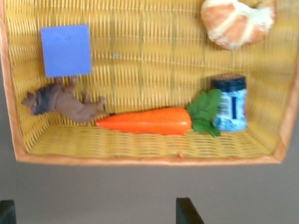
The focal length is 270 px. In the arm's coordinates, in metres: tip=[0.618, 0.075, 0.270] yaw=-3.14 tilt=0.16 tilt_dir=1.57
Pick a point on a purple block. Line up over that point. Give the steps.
Purple block: at (67, 51)
Going straight down, the gripper lands at: (106, 94)
Error right in the image ≈ -0.047 m
Error up in the image ≈ 0.072 m
Image right, in the arm's axes = (cos(yaw), sin(yaw)) = (cos(-3.14), sin(-3.14)) = (-1.000, -0.002)
Image up, in the arm's axes = (-sin(yaw), cos(yaw)) = (0.002, -1.000)
Move = error right · image right + error up · image up = -0.047 · (-1.000, -0.002) + 0.072 · (0.002, -1.000) = (0.047, -0.072) m
New position = tip + move = (0.618, 0.075) + (0.047, -0.072) = (0.665, 0.003) m
Distance to move = √(0.047² + (-0.072)²) = 0.086 m
Lined up already (within 0.02 m)? 0.086 ≥ 0.02, so no
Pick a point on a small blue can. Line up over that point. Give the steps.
Small blue can: at (230, 102)
Going straight down, the gripper lands at: (106, 94)
Error right in the image ≈ 0.180 m
Error up in the image ≈ -0.004 m
Image right, in the arm's axes = (cos(yaw), sin(yaw)) = (cos(-3.14), sin(-3.14)) = (-1.000, -0.002)
Image up, in the arm's axes = (-sin(yaw), cos(yaw)) = (0.002, -1.000)
Move = error right · image right + error up · image up = 0.180 · (-1.000, -0.002) + (-0.004) · (0.002, -1.000) = (-0.180, 0.004) m
New position = tip + move = (0.618, 0.075) + (-0.180, 0.004) = (0.438, 0.079) m
Distance to move = √((-0.180)² + 0.004²) = 0.180 m
Lined up already (within 0.02 m)? 0.180 ≥ 0.02, so no
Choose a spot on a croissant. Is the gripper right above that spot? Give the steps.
Croissant: at (235, 13)
Going straight down, the gripper lands at: (106, 94)
Error right in the image ≈ 0.174 m
Error up in the image ≈ 0.118 m
Image right, in the arm's axes = (cos(yaw), sin(yaw)) = (cos(-3.14), sin(-3.14)) = (-1.000, -0.002)
Image up, in the arm's axes = (-sin(yaw), cos(yaw)) = (0.002, -1.000)
Move = error right · image right + error up · image up = 0.174 · (-1.000, -0.002) + 0.118 · (0.002, -1.000) = (-0.174, -0.118) m
New position = tip + move = (0.618, 0.075) + (-0.174, -0.118) = (0.444, -0.043) m
Distance to move = √((-0.174)² + (-0.118)²) = 0.210 m
Lined up (within 0.02 m)? 0.210 ≥ 0.02, so no
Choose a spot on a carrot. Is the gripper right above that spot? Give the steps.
Carrot: at (144, 121)
Going straight down, the gripper lands at: (106, 94)
Error right in the image ≈ 0.058 m
Error up in the image ≈ -0.038 m
Image right, in the arm's axes = (cos(yaw), sin(yaw)) = (cos(-3.14), sin(-3.14)) = (-1.000, -0.002)
Image up, in the arm's axes = (-sin(yaw), cos(yaw)) = (0.002, -1.000)
Move = error right · image right + error up · image up = 0.058 · (-1.000, -0.002) + (-0.038) · (0.002, -1.000) = (-0.058, 0.038) m
New position = tip + move = (0.618, 0.075) + (-0.058, 0.038) = (0.560, 0.113) m
Distance to move = √((-0.058)² + 0.038²) = 0.069 m
Lined up (within 0.02 m)? 0.069 ≥ 0.02, so no
